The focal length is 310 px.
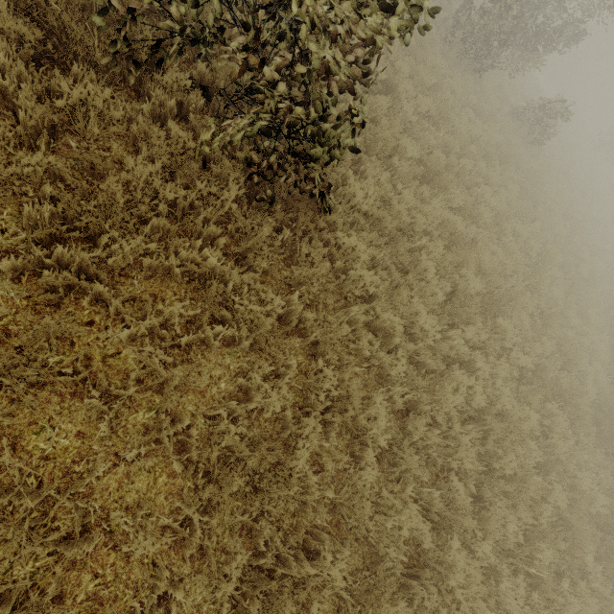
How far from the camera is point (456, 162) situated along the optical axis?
8.59 metres

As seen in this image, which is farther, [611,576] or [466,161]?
[466,161]

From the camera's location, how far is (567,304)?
1091 cm

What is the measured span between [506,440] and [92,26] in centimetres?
840

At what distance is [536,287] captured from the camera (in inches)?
374

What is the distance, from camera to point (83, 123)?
3357mm

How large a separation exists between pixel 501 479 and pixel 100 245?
275 inches

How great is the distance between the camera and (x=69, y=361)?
2.69 m

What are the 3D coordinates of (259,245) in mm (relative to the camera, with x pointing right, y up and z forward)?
(-601, 783, 3885)

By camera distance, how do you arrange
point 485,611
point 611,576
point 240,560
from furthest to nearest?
point 611,576
point 485,611
point 240,560

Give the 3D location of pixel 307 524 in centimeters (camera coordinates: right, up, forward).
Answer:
(1, -241, 341)

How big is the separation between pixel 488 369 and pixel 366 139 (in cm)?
553

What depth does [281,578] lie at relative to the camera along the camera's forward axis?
9.89 feet

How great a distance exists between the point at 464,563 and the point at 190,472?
369 cm

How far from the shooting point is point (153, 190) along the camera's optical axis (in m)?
3.60

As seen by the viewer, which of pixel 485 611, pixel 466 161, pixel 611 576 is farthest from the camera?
pixel 466 161

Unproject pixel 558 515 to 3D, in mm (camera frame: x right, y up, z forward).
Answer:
(4839, -4009, 5898)

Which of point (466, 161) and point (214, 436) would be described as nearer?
point (214, 436)

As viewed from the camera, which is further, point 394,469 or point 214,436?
point 394,469

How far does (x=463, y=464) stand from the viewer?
4.46 m

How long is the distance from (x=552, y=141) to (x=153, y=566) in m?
29.9

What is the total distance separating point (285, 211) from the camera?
195 inches
